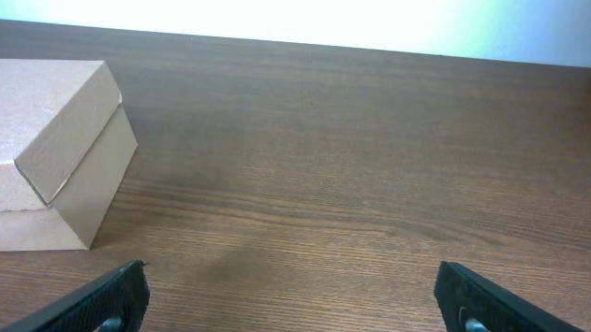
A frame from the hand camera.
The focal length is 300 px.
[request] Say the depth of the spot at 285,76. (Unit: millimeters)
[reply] Approx. 483 mm.
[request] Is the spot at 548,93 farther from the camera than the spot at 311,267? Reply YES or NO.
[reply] YES.
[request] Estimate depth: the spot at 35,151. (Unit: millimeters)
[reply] Approx. 186 mm.
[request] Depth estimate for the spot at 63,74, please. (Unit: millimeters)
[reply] Approx. 245 mm.
